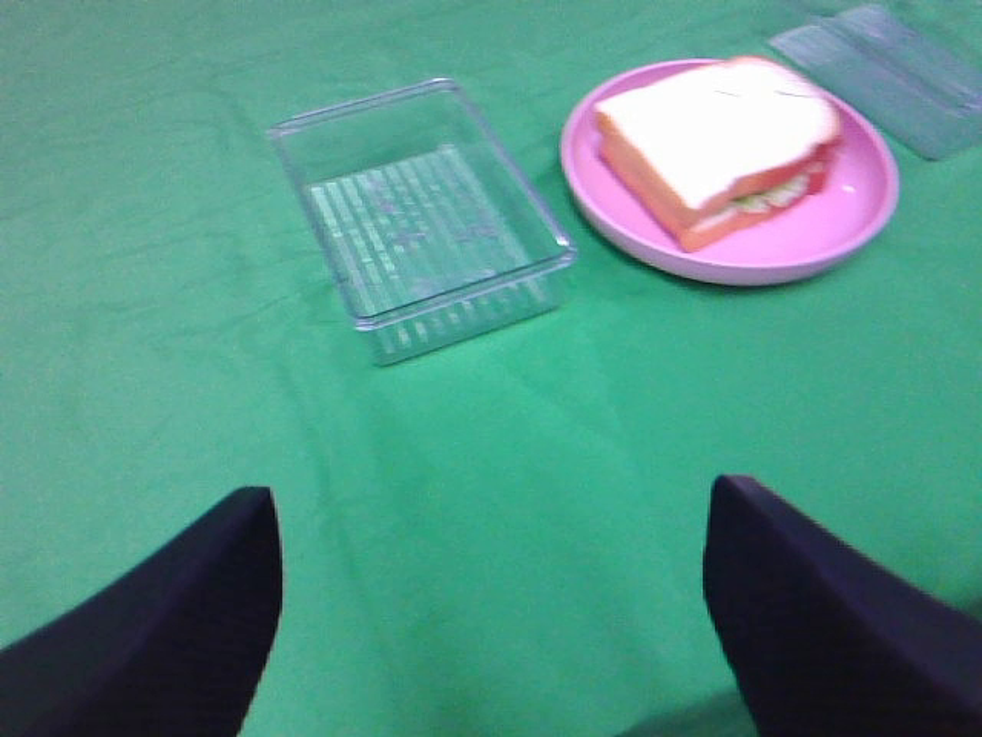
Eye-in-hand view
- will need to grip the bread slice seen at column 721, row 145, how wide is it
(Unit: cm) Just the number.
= 14.0
